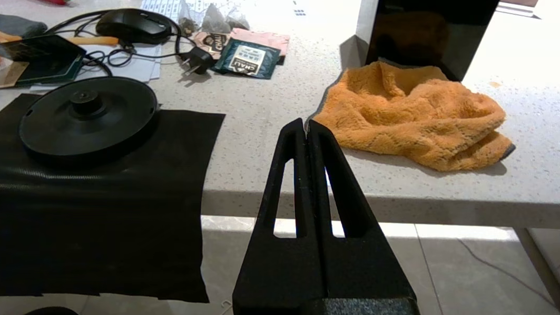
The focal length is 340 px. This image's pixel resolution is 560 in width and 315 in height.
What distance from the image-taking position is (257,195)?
0.314 m

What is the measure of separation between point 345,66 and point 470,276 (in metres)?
1.031

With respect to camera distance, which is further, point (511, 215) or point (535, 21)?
point (535, 21)

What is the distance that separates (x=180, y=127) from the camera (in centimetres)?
37.0

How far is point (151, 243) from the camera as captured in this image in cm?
33.6

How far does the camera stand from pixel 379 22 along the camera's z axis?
40.8 centimetres

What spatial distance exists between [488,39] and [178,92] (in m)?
0.495

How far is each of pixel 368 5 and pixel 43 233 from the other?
448 mm

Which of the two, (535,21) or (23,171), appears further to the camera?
(535,21)

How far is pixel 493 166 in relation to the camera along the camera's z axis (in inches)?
13.63

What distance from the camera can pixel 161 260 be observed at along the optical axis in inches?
13.87

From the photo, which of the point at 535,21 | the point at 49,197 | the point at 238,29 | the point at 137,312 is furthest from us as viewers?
the point at 137,312

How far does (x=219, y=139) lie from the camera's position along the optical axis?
1.189ft

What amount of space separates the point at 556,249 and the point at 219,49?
123.4cm

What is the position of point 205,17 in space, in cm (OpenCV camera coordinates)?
(-11.5, -21.6, 53.4)

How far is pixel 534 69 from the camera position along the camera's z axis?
494 millimetres

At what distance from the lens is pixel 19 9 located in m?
0.596

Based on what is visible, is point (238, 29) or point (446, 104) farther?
point (238, 29)

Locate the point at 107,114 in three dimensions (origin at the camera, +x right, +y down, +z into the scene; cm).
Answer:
(-17.8, -4.4, 35.6)

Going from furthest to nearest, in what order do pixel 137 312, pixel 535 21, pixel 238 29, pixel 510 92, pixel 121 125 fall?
pixel 137 312
pixel 535 21
pixel 238 29
pixel 510 92
pixel 121 125

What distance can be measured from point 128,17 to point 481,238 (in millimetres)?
1332

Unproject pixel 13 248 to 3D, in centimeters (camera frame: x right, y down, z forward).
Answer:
(-25.5, 8.7, 33.0)

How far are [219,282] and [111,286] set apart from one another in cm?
82.3
